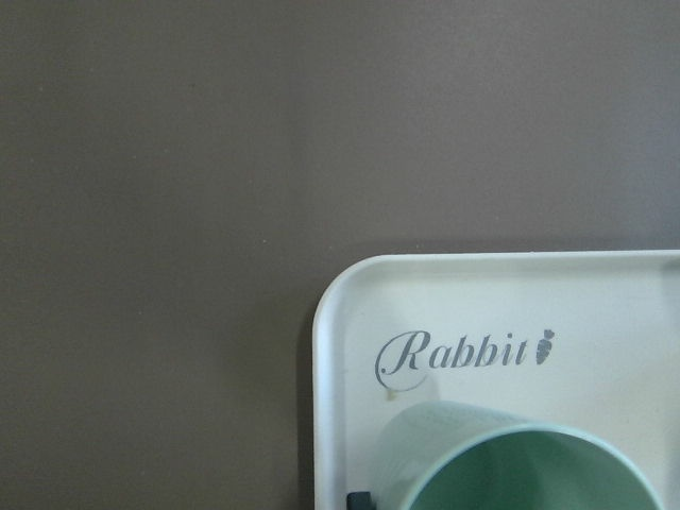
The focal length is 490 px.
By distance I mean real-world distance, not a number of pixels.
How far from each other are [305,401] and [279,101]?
0.139 metres

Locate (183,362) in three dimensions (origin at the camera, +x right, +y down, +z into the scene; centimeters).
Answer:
(-7.0, 4.7, 22.0)

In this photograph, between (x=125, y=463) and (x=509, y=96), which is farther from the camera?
(x=509, y=96)

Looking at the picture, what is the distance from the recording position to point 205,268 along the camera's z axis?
0.732ft

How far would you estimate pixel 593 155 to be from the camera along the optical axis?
246 millimetres

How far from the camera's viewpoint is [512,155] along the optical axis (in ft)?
0.791

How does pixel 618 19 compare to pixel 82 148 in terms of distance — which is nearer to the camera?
pixel 82 148

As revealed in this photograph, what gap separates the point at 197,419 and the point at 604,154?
233 mm

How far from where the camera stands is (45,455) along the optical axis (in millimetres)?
213

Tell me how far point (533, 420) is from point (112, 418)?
188 millimetres

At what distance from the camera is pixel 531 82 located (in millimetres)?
244

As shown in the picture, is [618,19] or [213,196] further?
[618,19]

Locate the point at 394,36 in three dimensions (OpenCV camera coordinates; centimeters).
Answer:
(2.6, -10.6, 23.7)

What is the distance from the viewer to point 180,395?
0.220 meters

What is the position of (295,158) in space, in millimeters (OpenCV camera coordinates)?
(-21, -46, 229)

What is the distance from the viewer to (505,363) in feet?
0.773

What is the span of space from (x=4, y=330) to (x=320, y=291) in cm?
13.8

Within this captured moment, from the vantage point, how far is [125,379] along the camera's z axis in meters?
0.217

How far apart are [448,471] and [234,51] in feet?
0.695

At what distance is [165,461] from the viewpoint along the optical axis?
218mm

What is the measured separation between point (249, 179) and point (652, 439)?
0.765ft
